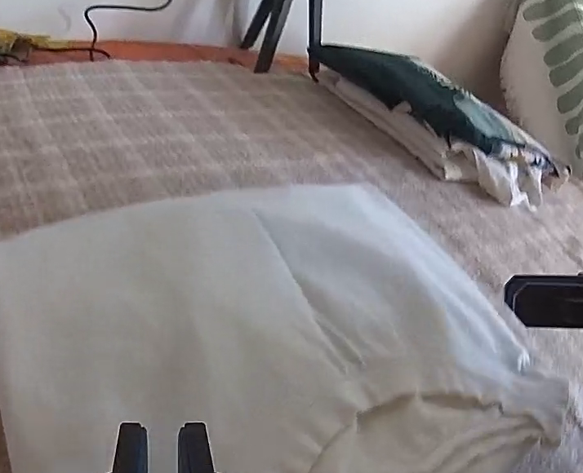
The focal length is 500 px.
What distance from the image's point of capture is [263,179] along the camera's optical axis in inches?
12.80

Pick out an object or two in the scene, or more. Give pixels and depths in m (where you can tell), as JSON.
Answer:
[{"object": "striped pillow", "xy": [579, 68]}, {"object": "white garment", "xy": [213, 353], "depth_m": 0.158}]

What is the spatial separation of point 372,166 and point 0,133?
10.98 inches

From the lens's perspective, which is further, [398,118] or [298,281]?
[398,118]

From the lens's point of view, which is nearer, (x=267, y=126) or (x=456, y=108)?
(x=267, y=126)

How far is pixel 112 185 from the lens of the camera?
0.265 meters

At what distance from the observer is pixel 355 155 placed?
41.1cm

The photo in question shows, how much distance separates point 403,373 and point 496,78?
3.081 feet

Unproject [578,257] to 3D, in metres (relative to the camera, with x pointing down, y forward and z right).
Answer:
(0.009, 0.458, 0.300)

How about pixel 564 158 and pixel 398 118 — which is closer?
pixel 398 118

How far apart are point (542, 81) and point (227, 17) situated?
1.981ft

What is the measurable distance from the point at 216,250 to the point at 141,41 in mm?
404

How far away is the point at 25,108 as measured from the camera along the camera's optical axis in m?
0.307

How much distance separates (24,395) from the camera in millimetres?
124

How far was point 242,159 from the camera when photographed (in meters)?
0.339

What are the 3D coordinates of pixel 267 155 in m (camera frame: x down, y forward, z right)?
(-0.058, 0.355, -0.016)

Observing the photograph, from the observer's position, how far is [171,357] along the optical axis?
151 mm

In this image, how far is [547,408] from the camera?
0.755 feet
